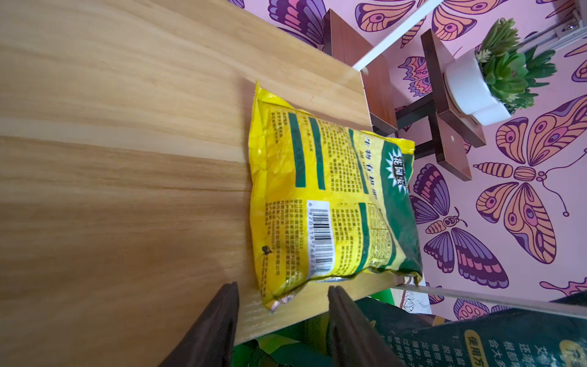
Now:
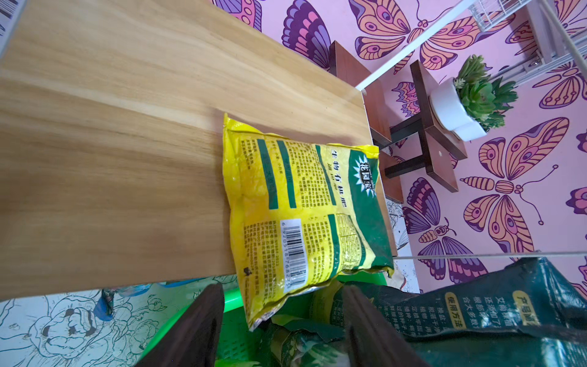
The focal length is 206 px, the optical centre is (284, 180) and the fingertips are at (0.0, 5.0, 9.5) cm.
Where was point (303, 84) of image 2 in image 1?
[279, 67]
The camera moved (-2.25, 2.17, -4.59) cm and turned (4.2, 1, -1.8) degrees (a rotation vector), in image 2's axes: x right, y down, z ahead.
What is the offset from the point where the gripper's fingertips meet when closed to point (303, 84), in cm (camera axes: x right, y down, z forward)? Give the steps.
Match in image 1: (279, 67)
Lens distortion: small
With the camera's turn undone = (279, 67) rotated by (-4.2, -1, 1.8) degrees = (279, 86)
Disparity in x = 279 − 303 = -24 px
Pixels from centre = 279 − 284 = -5 px
Depth = (focal length × move right − pixels from centre × move ahead) / disparity = (206 × (-2.25) − (-5) × (-4.59)) / (-24) = (-463.5 − 22.95) / (-24) = -486.45 / (-24) = 20.3 cm
Right of the camera ≈ 1.9 cm
Down from the camera ≈ -8.8 cm
From the fingertips = (right, down, depth) − fingertips = (1.9, -8.8, 20.3) − (0.0, 5.0, 9.5) = (1.9, -13.8, 10.8) cm
Between the fingers? no
